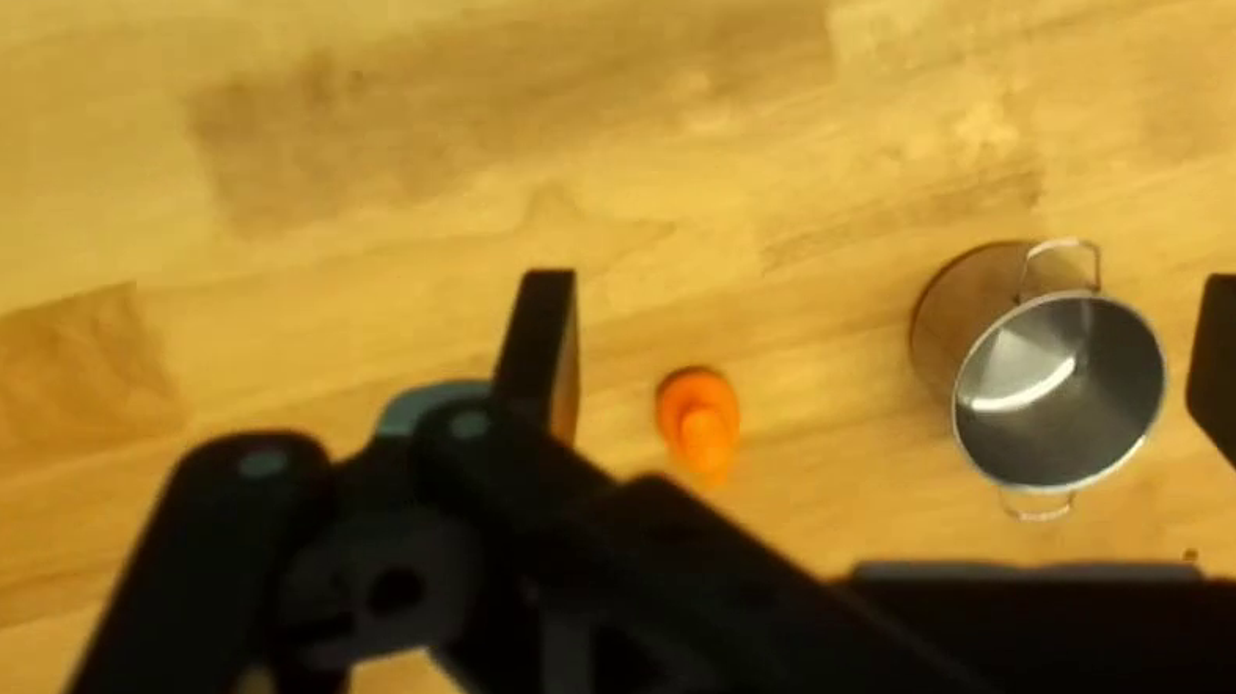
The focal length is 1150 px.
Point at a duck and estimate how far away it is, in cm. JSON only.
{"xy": [701, 420], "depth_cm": 51.4}
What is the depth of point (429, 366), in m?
0.523
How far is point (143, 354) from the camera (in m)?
0.509
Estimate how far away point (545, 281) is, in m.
0.150
